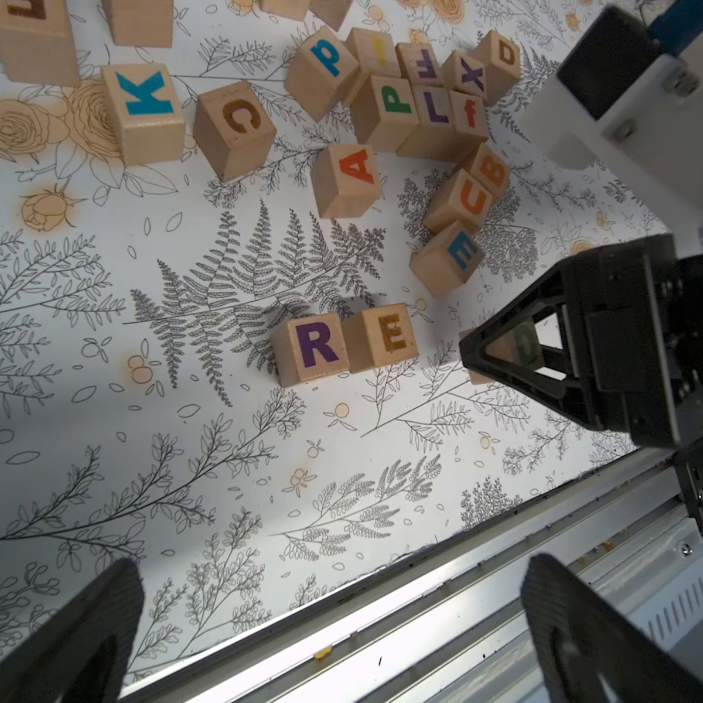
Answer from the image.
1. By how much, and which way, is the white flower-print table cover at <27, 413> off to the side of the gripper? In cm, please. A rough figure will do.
For the white flower-print table cover at <27, 413>: 13 centimeters to the left.
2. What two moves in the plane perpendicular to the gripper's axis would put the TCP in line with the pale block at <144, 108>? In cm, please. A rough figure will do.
The sideways and vertical offset from the gripper's axis to the pale block at <144, 108> is 8 centimeters to the left and 10 centimeters up.
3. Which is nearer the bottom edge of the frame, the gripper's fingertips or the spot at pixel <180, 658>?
The spot at pixel <180, 658> is nearer the bottom of the frame than the gripper's fingertips.
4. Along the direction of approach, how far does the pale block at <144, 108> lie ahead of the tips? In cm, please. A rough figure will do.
About 15 centimeters, forward only.
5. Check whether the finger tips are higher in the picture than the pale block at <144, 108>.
No.
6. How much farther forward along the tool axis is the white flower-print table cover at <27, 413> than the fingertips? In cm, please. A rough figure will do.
8 centimeters along the approach axis.
